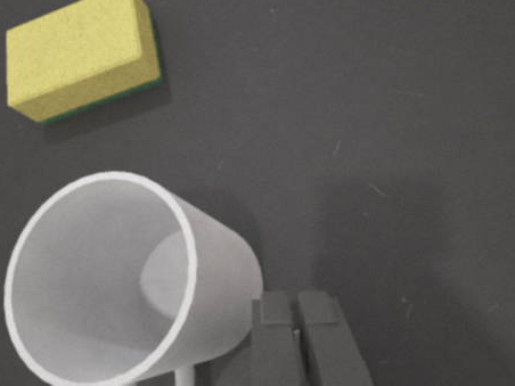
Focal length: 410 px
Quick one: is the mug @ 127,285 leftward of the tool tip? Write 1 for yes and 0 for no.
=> 1
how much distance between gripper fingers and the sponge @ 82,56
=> About 0.257 m.
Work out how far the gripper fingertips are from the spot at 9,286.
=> I'd put it at 0.124 m.
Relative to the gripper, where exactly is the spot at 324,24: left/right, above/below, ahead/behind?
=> 0.039 m to the right, 0.118 m up and 0.202 m forward from the fingertips.
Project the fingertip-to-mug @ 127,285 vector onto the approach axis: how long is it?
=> The mug @ 127,285 is 0.129 m ahead.
